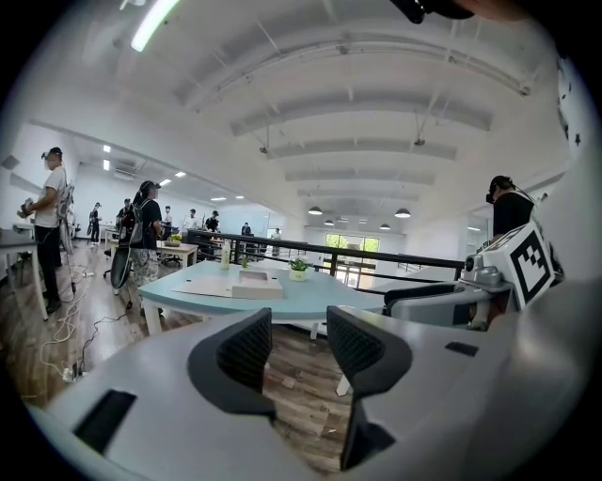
Along the optical axis, pixel <363, 189> is offset behind pixel <196, 158> by 3.32 m.
From the look of it, pixel <387, 159> is 3.66 m from the camera.
The vector from pixel <363, 189> to pixel <411, 205> has a length of 2.70 m.
The estimated depth of pixel <411, 205> from the camera is 5.79 m.
